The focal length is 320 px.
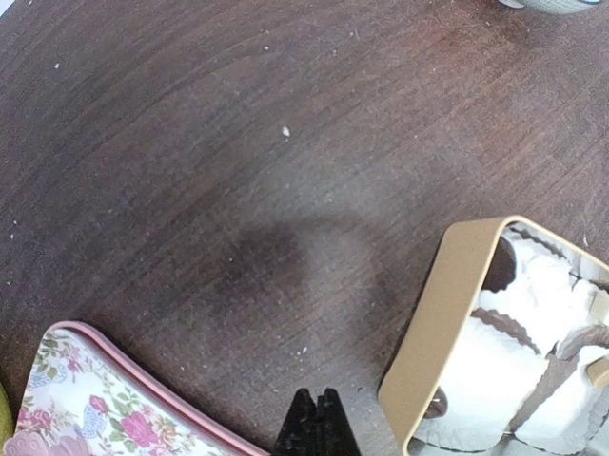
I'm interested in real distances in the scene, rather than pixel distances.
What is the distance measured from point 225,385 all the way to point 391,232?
12.1cm

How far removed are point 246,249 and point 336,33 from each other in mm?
132

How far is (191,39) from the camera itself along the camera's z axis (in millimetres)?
157

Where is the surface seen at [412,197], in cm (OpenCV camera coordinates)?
(5.2, -2.1, 16.0)

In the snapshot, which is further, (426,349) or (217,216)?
(217,216)

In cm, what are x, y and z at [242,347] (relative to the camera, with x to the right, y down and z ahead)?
(-3.7, 5.7, 15.8)

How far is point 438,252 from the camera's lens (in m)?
0.16

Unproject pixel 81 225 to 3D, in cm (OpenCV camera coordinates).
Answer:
(-13.7, -0.7, 15.6)

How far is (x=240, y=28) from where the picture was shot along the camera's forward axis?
0.16 m

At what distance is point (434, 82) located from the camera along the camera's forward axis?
0.526 feet

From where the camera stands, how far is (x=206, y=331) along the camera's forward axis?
6.20 inches

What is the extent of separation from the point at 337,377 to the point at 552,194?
0.562 ft

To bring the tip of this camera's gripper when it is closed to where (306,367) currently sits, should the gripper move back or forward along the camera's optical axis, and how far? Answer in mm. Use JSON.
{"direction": "forward", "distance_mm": 66}

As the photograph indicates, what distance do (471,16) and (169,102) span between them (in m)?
0.20

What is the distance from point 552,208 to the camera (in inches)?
6.40

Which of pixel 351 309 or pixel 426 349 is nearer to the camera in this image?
pixel 426 349

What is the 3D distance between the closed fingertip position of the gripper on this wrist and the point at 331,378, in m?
0.07

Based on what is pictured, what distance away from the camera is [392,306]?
160 mm

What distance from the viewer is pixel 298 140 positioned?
0.16m

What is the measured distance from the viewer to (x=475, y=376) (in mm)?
155

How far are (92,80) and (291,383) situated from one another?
221 millimetres

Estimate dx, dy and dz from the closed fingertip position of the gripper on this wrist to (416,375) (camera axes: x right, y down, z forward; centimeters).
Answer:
(4.4, 0.8, 3.4)

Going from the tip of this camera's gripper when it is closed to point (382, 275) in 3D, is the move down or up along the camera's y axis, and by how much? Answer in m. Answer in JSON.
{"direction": "up", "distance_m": 0.033}

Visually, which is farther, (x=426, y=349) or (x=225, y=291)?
(x=225, y=291)

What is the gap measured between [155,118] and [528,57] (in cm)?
24.3
